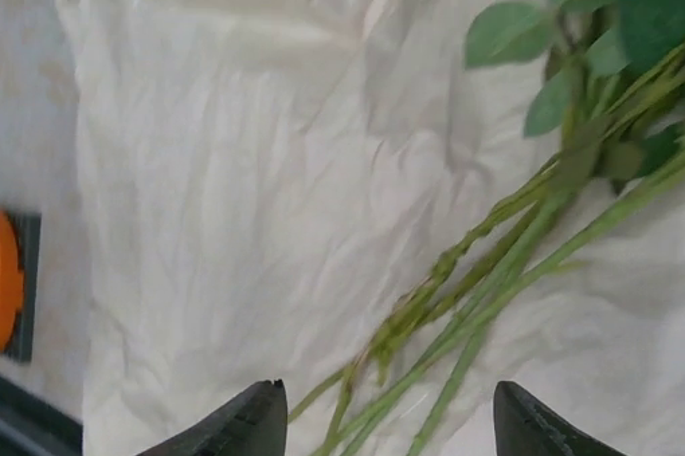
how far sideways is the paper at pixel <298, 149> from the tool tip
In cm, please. Left: 4.9 centimetres
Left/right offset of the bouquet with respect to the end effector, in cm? Right: 9.5 centimetres
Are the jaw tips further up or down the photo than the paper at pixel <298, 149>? Down
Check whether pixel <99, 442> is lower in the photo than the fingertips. Yes
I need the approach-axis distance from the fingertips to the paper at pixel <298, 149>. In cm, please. About 18.3 centimetres
